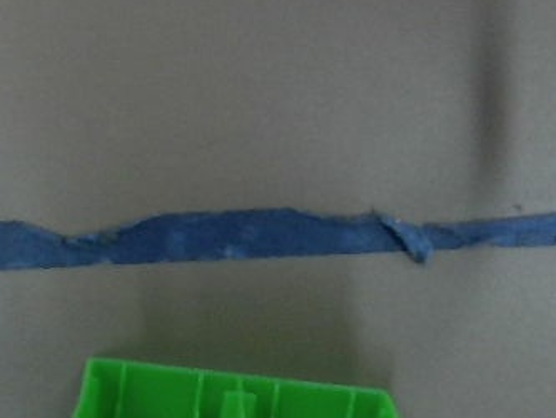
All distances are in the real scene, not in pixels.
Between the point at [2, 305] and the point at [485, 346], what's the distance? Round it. Measured in 3D, the distance from the point at [2, 305] to the point at [485, 346] is 10cm.
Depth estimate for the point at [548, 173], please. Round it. The distance from the camera to the point at [548, 173] is 16cm.
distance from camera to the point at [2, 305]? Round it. In this image, the depth of the point at [2, 305] is roughly 15cm.
